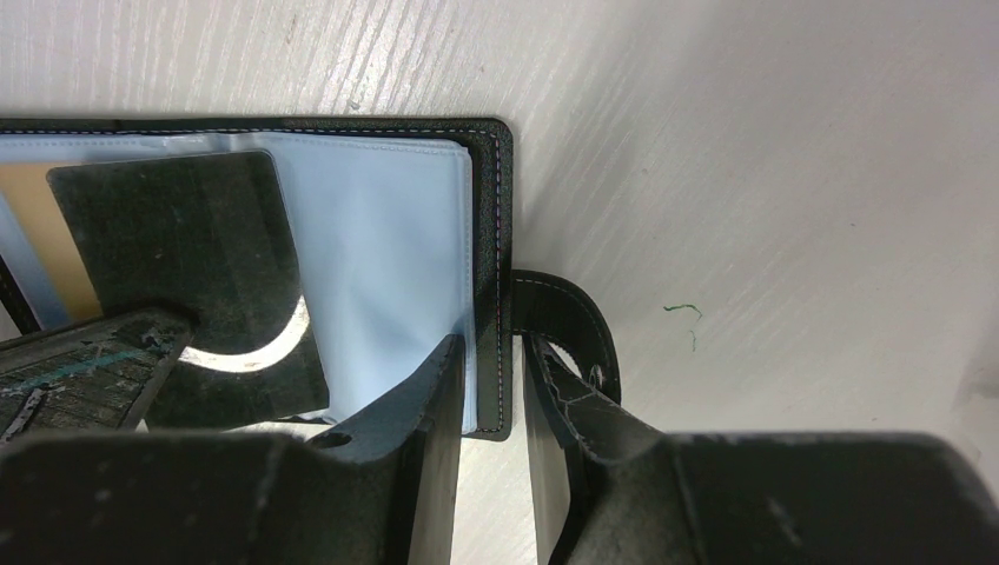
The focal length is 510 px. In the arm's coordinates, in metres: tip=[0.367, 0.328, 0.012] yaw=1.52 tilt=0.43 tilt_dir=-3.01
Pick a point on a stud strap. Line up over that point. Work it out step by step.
Stud strap: at (577, 336)
Going straight down, the gripper lands at: (491, 337)
Gap right in the image ≈ 0.025 m
Gap up in the image ≈ 0.001 m
Image right, in the arm's axes = (cos(yaw), sin(yaw)) = (cos(1.52), sin(1.52)) = (0.051, 0.999)
Image up, in the arm's axes = (-sin(yaw), cos(yaw)) = (-0.999, 0.051)
Move = gap right · image right + gap up · image up = 0.025 · (0.051, 0.999) + 0.001 · (-0.999, 0.051) = (0.000, 0.025) m
Target = tip + move = (0.367, 0.328) + (0.000, 0.025) = (0.367, 0.353) m
Distance to move = √(0.000² + 0.025²) = 0.025 m
Lined up to begin with (within 0.02 m)? 0.025 ≥ 0.02, so no
